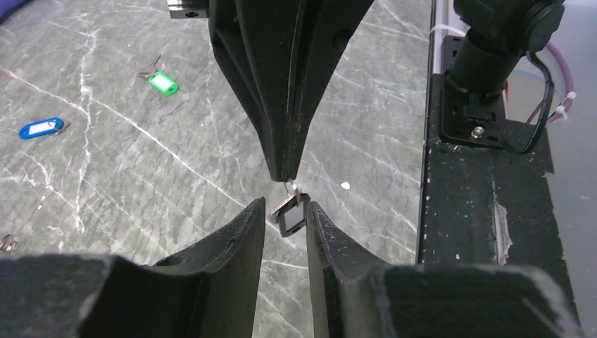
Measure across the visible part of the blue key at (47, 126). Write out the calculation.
True size ≈ 5.2 cm
Opposite edges: (19, 132), (65, 123)
Size in pixels = sqrt((65 - 19)^2 + (132 - 123)^2) = 47 px
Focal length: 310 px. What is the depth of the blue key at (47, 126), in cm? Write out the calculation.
Depth = focal length * true size / size in pixels = 310 * 5.2 / 47 = 34.3 cm
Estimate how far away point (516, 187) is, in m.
0.294
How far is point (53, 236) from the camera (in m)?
0.281
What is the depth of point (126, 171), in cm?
32.2
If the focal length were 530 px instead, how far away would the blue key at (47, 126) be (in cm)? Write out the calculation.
Depth = focal length * true size / size in pixels = 530 * 5.2 / 47 = 58.6 cm
